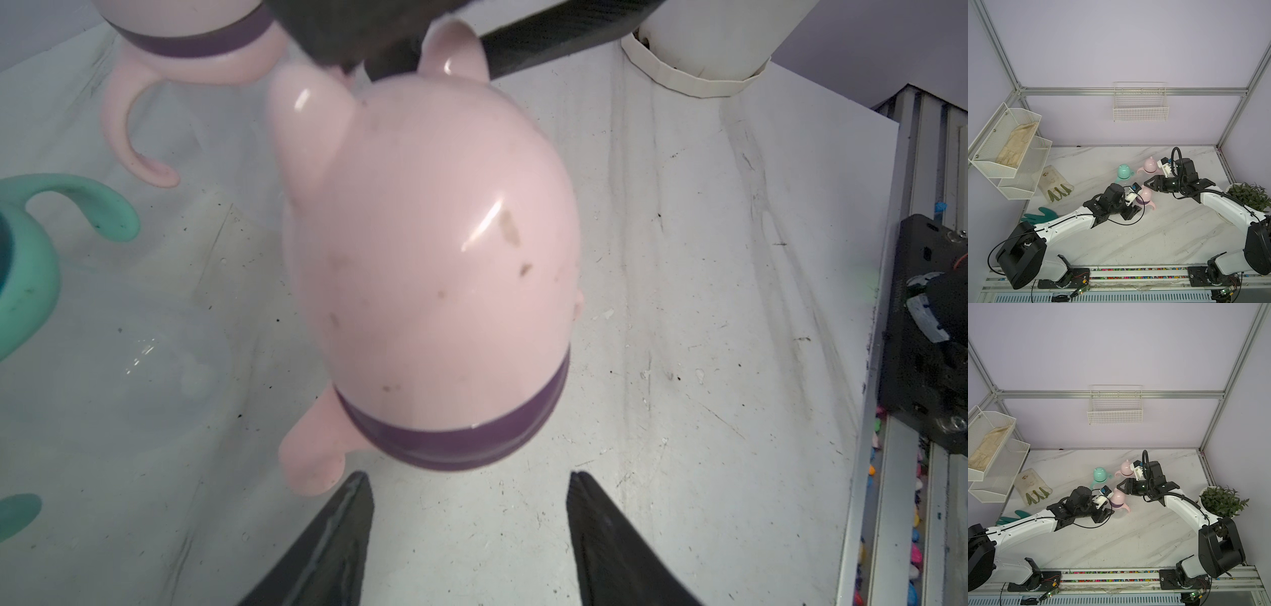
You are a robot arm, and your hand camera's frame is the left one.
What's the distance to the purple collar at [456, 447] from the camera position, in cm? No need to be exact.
roughly 8 centimetres
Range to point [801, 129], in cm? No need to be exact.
roughly 36 centimetres
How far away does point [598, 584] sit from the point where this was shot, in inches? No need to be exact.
roughly 3 inches
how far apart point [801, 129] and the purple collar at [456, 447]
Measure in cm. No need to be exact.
roughly 49 centimetres
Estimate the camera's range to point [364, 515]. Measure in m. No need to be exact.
roughly 0.09 metres
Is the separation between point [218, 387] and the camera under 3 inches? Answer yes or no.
no
